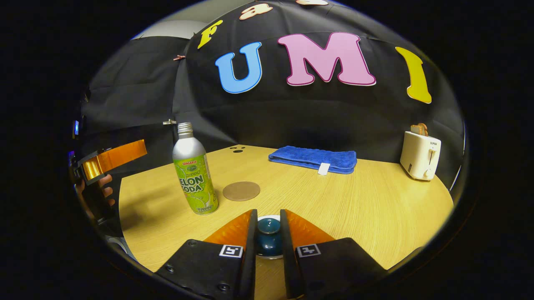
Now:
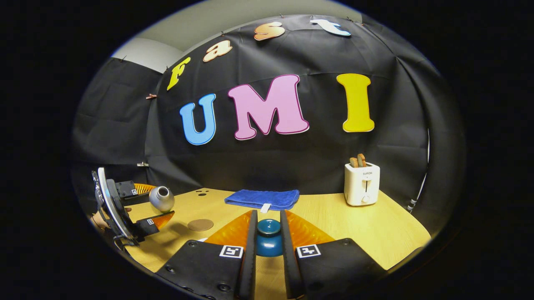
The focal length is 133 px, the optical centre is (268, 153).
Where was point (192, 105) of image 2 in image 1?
[232, 54]
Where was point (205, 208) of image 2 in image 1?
[244, 168]
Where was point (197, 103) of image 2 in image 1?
[238, 52]
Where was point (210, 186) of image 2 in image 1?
[247, 143]
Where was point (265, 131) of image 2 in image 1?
[326, 79]
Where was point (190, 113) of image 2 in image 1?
[229, 63]
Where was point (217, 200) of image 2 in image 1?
[258, 157]
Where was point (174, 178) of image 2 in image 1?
[205, 134]
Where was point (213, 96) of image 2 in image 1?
[258, 43]
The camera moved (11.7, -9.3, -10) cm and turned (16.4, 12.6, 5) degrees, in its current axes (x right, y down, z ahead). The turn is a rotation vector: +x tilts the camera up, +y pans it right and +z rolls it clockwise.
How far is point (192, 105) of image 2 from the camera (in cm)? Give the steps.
Match in image 1: (232, 54)
Lens distortion: too large to triangulate
Depth ≈ 74.9 cm
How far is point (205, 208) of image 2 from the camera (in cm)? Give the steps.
Match in image 1: (244, 168)
Lens distortion: too large to triangulate
Depth ≈ 55.9 cm
